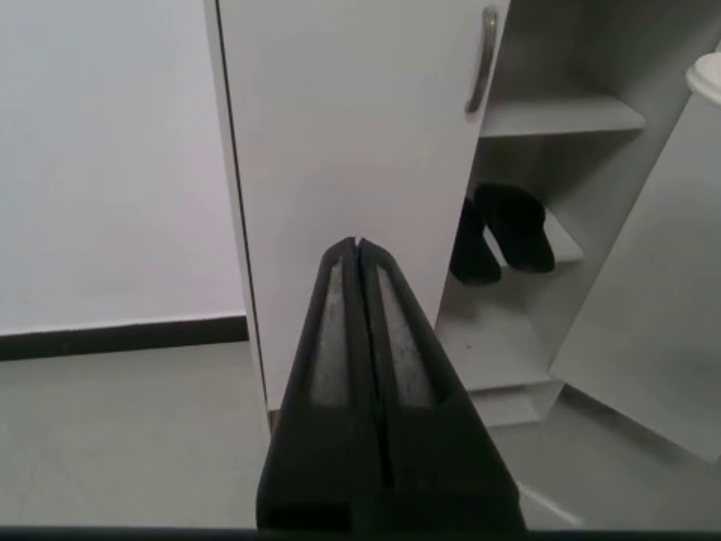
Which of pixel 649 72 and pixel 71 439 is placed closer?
pixel 649 72

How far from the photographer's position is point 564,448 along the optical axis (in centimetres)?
92.9

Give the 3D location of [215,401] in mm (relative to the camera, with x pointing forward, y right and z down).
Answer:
(923, -281, 255)

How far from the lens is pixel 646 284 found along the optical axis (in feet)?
2.214

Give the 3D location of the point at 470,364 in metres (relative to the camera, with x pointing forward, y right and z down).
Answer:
(0.866, 0.189, 0.163)

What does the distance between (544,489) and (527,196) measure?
50.2 centimetres

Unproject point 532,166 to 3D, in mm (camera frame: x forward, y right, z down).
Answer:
(888, 299, -183)

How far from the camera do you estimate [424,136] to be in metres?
0.497

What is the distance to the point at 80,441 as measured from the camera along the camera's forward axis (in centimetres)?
84.3

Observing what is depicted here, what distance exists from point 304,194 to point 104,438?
0.660 m

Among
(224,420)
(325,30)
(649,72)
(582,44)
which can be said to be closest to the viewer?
(325,30)

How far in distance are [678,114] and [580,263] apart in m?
0.258

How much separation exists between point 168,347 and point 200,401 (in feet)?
0.503

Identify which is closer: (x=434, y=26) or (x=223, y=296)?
(x=434, y=26)

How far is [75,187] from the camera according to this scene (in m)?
0.740

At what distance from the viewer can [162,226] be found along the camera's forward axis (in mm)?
818

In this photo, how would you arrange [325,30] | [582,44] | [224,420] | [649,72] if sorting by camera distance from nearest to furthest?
[325,30], [649,72], [582,44], [224,420]

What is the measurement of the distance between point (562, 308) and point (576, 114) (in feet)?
1.096

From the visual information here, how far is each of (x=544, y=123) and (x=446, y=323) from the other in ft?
1.430

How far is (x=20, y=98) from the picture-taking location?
64.1cm

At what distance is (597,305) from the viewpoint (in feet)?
2.398

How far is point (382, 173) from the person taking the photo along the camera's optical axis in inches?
20.25

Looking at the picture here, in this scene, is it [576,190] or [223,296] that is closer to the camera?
[576,190]
